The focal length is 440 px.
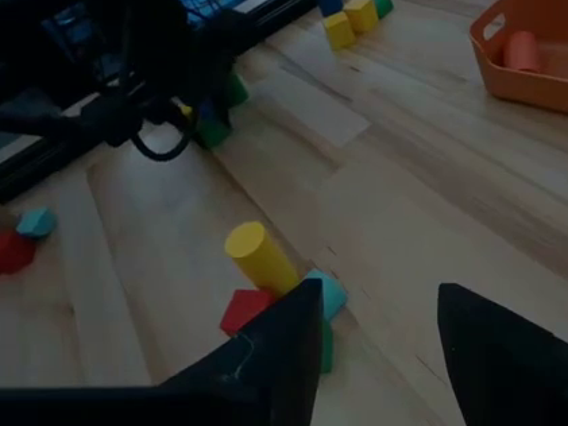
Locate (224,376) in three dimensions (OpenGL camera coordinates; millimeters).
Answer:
(-8, -23, -62)

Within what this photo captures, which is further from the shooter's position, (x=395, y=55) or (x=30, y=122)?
(x=30, y=122)

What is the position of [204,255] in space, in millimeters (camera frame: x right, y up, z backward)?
(-68, -37, -395)

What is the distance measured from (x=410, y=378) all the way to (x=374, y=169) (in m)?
0.188

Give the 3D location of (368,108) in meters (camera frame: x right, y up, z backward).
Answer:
(0.087, 0.106, -0.440)

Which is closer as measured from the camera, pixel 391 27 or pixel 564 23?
pixel 564 23

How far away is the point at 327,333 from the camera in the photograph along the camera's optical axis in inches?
11.04

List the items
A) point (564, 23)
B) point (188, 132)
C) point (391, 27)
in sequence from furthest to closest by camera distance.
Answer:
point (391, 27)
point (188, 132)
point (564, 23)

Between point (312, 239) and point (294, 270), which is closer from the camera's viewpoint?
point (294, 270)

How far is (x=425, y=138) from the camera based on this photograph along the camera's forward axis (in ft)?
1.235

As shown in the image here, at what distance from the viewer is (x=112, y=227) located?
0.484 metres

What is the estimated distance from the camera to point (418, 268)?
11.54 inches

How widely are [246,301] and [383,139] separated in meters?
0.200

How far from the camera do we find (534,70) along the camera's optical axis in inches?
13.35

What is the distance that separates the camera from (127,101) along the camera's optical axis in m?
0.428

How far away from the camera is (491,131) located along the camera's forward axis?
34.9 centimetres

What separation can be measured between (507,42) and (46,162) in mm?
579

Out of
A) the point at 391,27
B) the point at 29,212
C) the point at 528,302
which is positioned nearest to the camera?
the point at 528,302

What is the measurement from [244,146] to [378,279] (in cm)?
24.5

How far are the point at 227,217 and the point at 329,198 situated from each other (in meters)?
0.101

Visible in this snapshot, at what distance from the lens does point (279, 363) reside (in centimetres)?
6.5

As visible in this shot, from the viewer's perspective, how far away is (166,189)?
493 mm

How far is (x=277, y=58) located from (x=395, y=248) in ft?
1.264
